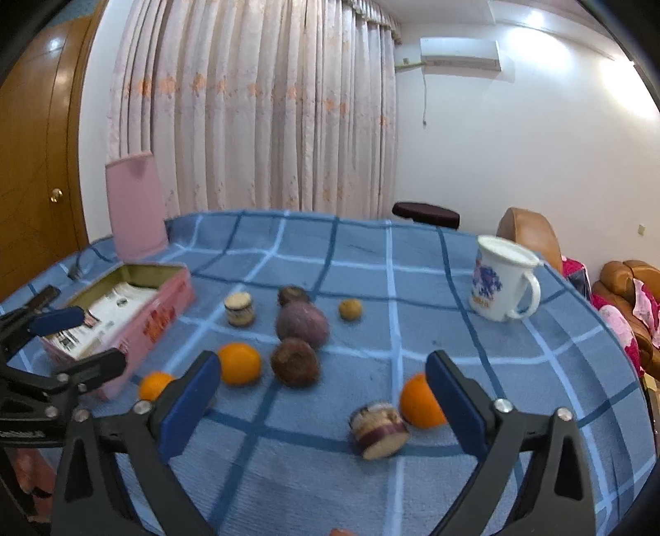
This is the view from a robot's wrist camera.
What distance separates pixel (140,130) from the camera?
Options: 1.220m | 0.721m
0.721m
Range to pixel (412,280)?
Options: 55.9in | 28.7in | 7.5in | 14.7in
14.7in
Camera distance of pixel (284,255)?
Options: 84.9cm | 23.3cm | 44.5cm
44.5cm
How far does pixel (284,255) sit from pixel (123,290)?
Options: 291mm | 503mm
291mm
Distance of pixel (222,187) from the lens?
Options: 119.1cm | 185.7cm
119.1cm
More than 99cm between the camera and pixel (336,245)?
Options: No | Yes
No
